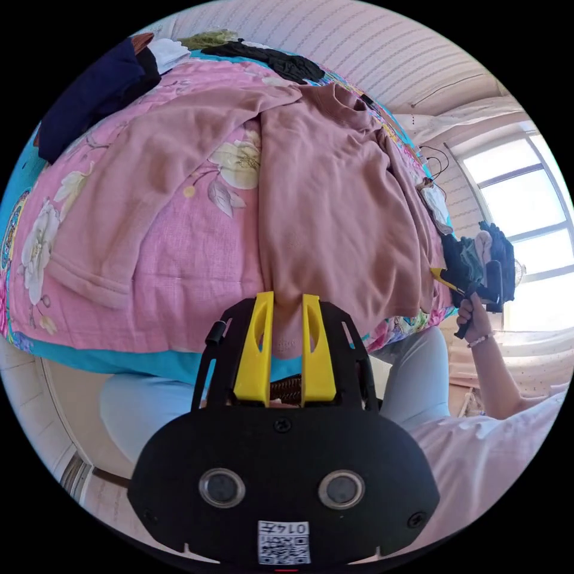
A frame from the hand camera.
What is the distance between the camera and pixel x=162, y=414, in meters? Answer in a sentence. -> Pixel x=162, y=414 has a depth from the camera of 0.134 m.
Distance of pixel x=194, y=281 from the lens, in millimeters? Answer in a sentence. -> The depth of pixel x=194, y=281 is 150 mm.
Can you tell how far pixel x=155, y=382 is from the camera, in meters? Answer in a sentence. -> The distance from the camera to pixel x=155, y=382 is 0.161 m.
